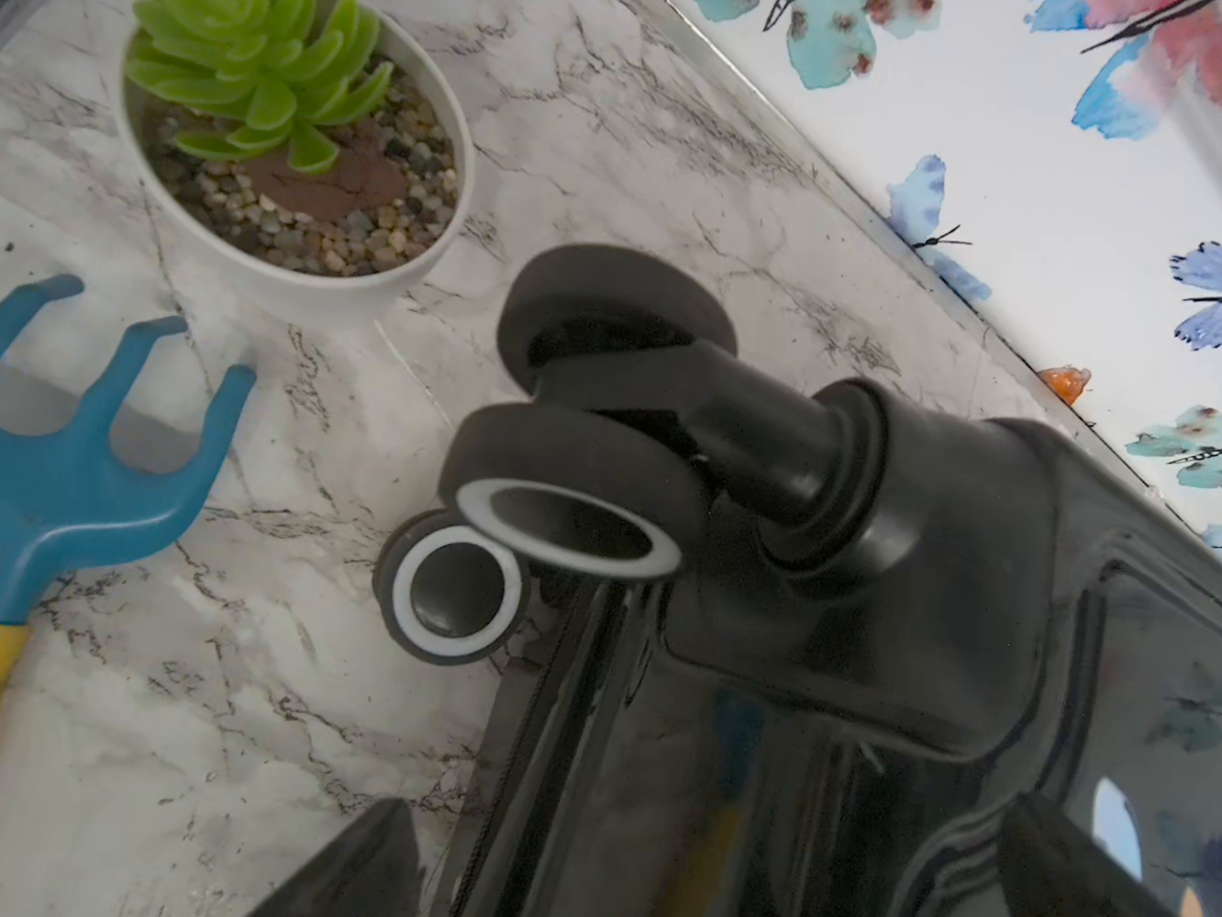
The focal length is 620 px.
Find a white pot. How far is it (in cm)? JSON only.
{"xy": [331, 296], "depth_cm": 19.4}
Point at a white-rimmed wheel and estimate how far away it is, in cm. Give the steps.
Pixel: (447, 583)
Opposite edges: (382, 549), (509, 633)
Span in the image = sqrt((509 - 382)**2 + (633 - 549)**2) = 152 px
Actual span ~ 6.0 cm
Depth = focal length * actual span / span in the image = 620 * 6.0 / 152 = 24.5 cm
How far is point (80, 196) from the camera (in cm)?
22.3
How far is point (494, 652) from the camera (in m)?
0.265
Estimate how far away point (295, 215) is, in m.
0.189
